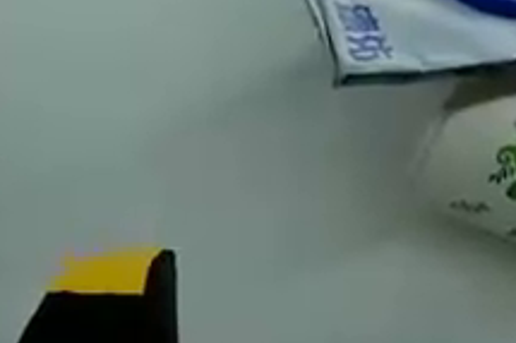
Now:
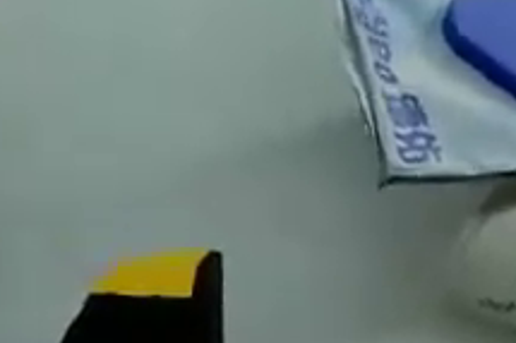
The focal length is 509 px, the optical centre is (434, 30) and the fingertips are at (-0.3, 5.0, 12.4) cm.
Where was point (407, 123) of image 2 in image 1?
[359, 28]
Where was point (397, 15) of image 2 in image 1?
out of view
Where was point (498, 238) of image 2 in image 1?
[459, 137]
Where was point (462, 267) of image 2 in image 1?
[427, 169]
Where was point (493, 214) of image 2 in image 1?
[452, 114]
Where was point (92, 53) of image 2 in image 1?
[75, 31]
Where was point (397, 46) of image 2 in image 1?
out of view
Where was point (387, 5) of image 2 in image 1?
out of view
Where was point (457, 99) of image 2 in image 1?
[408, 7]
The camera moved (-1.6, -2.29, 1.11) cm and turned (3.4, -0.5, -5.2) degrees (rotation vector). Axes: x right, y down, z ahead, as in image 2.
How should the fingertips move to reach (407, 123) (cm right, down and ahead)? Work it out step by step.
Match in image 1: (359, 28)
Lens distortion: small
Without the rotation = (359, 28) rotated by (-3.4, 0.5, 5.2) degrees = (363, 52)
Shift in y = 52 − 123 = -71 px
Pixels from centre = 52 − 30 = 22 px
Depth = (focal length × move down − pixels from centre × move ahead) / shift = (509 × (-2.29) − 22 × 1.11) / (-71) = (-1165.61 − 24.42) / (-71) = -1190.03 / (-71) = 16.8 cm
Right of the camera = (x − centre x) × depth / focal length = (407 − 434) × 16.8 / 509 = -0.9 cm
Down from the camera = (y − centre y) × depth / focal length = (123 − 30) × 16.8 / 509 = 3.1 cm
From the fingertips = (right, down, depth) − fingertips = (-0.9, 3.1, 16.8) − (-0.3, 5.0, 12.4) = (-0.6, -1.9, 4.4) cm
Would closing now pinch that exact spot? no
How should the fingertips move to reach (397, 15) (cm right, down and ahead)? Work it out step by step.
Match in image 1: out of view, so can't triangulate
Depth by eye ≈ 19.8 cm
Right of the camera = (x − centre x) × depth / focal length = (397 − 434) × 19.8 / 509 = -1.4 cm
Down from the camera = (y − centre y) × depth / focal length = (15 − 30) × 19.8 / 509 = -0.6 cm
From the fingertips = (right, down, depth) − fingertips = (-1.4, -0.6, 19.8) − (-0.3, 5.0, 12.4) = (-1.1, -5.6, 7.4) cm
Would closing now pinch that exact spot? no
